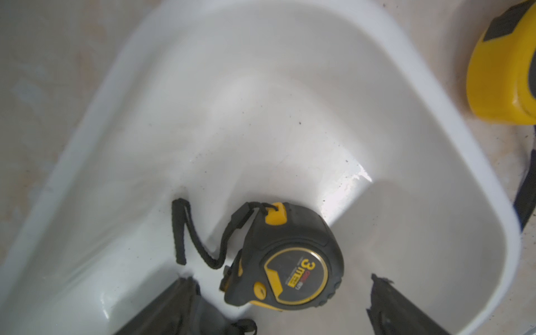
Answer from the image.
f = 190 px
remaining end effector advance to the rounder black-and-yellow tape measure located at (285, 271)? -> The rounder black-and-yellow tape measure located at (285, 271): 0.6 cm.
